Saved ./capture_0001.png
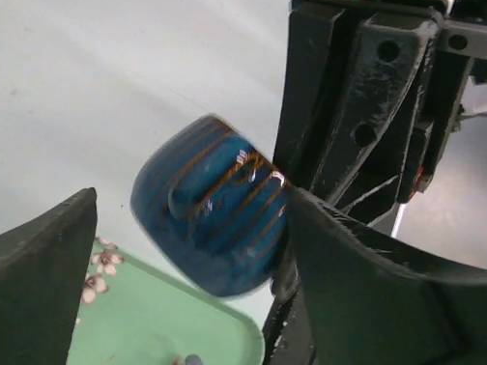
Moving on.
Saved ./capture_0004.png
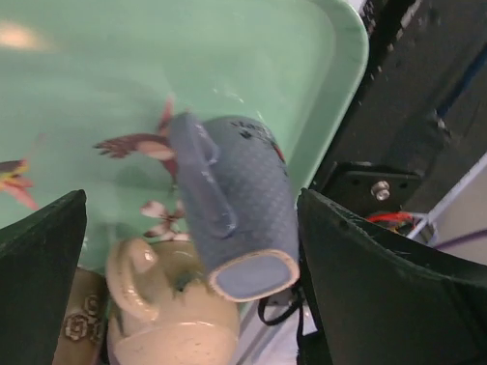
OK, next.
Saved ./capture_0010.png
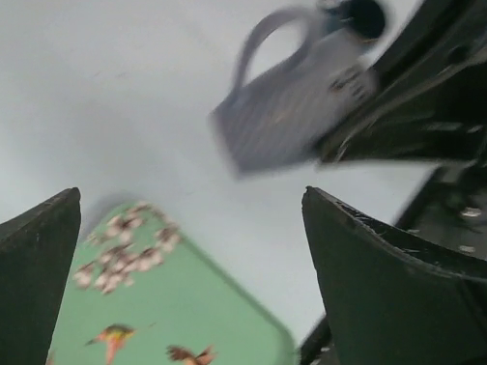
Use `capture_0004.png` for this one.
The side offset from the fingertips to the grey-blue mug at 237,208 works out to 2 cm to the right.
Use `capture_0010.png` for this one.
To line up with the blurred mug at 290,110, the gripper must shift right.
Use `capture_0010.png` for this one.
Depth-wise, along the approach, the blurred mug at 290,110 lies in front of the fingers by 7 cm.
